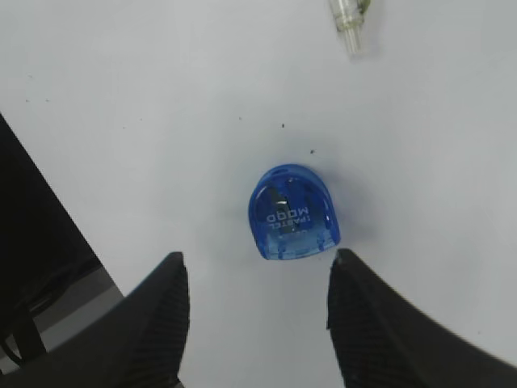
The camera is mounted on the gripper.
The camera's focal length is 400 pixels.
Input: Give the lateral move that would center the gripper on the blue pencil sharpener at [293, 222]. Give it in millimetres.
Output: 16 to the right
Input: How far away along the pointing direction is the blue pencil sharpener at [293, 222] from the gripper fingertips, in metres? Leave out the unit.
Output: 0.044
